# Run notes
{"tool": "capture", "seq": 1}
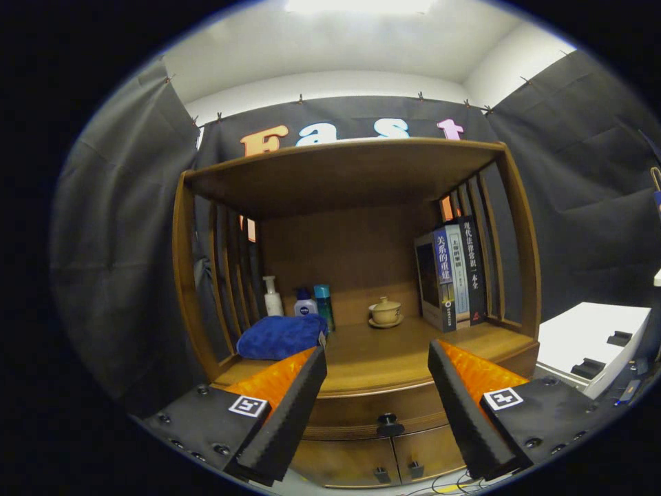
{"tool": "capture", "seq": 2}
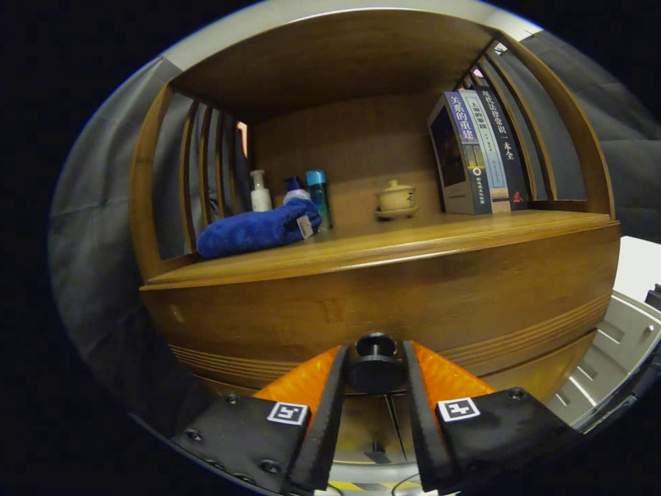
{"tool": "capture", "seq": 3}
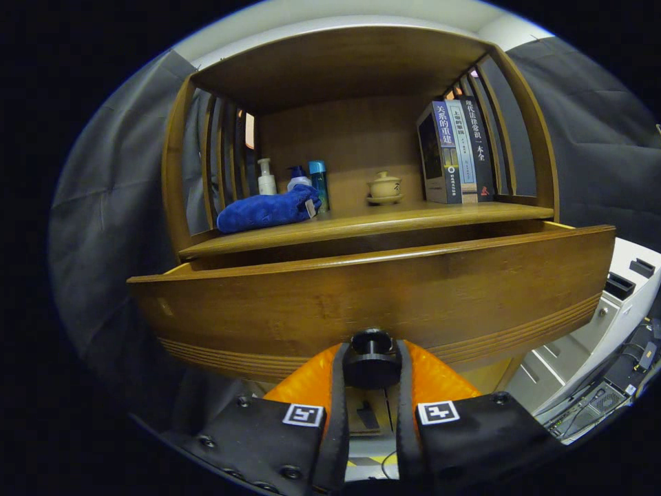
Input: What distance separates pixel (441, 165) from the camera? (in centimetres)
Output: 40.8cm.
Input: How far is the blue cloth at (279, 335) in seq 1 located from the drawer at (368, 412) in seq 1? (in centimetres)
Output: 25.6cm.
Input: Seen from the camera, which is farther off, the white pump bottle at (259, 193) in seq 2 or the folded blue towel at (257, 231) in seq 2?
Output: The white pump bottle.
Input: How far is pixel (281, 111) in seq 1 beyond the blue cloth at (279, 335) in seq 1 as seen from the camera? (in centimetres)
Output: 75.1cm.
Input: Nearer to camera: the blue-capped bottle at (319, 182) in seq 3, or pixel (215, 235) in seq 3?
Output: Pixel (215, 235) in seq 3.
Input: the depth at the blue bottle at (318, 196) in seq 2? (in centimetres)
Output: 50.8cm.
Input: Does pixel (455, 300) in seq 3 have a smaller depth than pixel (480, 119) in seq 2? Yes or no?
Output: Yes.
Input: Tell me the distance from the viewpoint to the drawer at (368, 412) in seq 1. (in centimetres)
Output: 26.6cm.
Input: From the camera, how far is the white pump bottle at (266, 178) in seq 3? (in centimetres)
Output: 60.3cm.
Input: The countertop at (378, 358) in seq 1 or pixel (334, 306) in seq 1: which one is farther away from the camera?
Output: Pixel (334, 306) in seq 1.
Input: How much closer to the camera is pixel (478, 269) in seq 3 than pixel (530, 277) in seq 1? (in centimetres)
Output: 15.5cm.
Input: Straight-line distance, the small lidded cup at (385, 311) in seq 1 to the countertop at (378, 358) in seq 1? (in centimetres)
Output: 21.5cm.
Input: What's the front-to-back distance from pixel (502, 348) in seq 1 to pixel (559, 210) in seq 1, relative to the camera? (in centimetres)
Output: 50.0cm.
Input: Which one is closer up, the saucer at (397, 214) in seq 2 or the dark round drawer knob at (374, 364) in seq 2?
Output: The dark round drawer knob.
